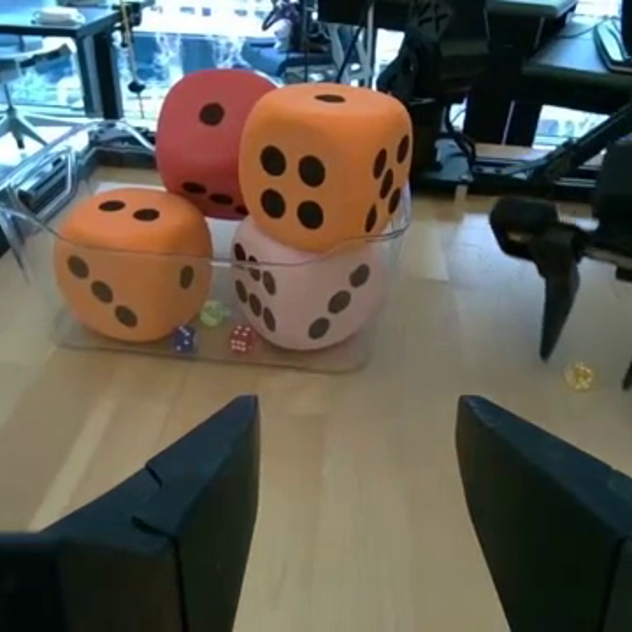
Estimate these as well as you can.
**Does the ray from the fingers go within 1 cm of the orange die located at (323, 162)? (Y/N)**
N

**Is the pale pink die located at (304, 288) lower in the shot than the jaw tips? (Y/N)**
N

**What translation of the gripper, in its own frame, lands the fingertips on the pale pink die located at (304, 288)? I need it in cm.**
left 0.9; down 4.5; forward 24.3

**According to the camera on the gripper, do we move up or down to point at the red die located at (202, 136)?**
up

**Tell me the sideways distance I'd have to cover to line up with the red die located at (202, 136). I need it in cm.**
left 7.6

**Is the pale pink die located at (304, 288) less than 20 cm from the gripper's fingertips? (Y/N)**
N

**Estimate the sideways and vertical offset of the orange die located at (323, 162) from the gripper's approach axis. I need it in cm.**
right 0.2; up 3.2

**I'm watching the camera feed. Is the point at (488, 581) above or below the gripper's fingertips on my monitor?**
below

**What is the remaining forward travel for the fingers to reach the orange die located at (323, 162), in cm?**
22.0

